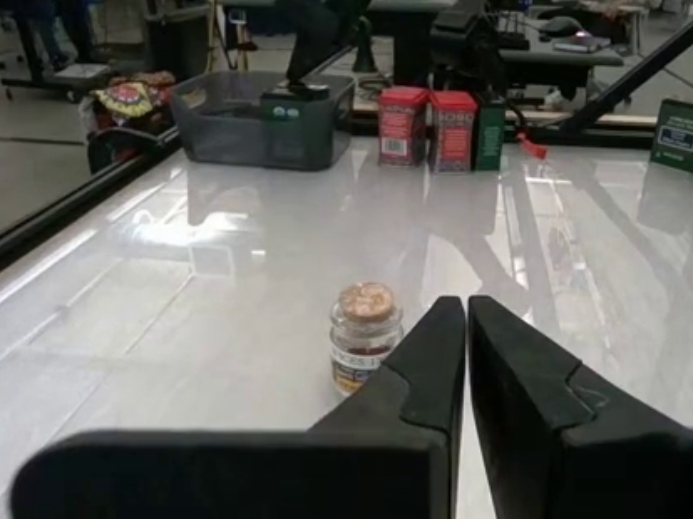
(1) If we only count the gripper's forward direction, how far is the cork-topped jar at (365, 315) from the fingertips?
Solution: 0.149 meters
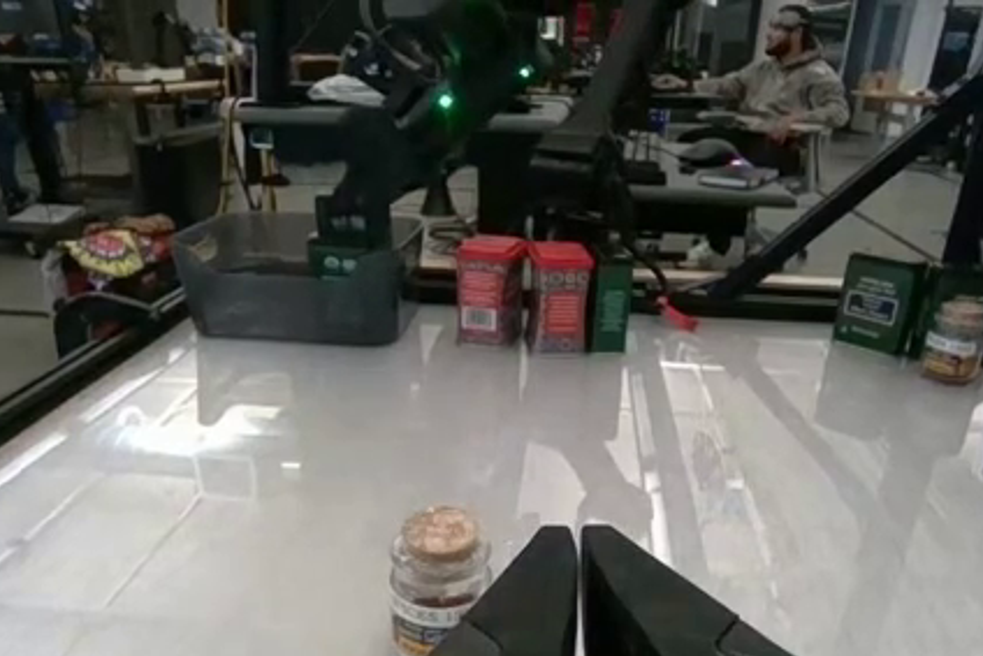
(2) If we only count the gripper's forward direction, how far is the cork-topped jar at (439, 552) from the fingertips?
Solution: 0.149 meters
